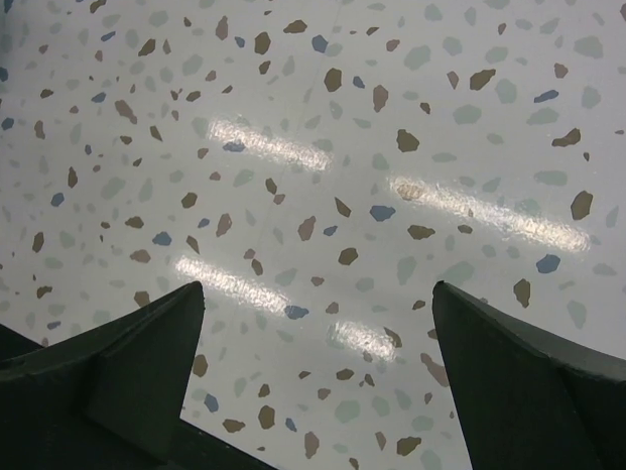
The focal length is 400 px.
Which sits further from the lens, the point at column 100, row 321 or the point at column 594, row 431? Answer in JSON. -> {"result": "point at column 100, row 321"}
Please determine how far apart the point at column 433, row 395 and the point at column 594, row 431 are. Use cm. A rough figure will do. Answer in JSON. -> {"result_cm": 24}
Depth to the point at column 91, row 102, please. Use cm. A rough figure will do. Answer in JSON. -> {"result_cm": 37}
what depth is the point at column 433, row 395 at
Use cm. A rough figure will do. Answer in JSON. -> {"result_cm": 28}
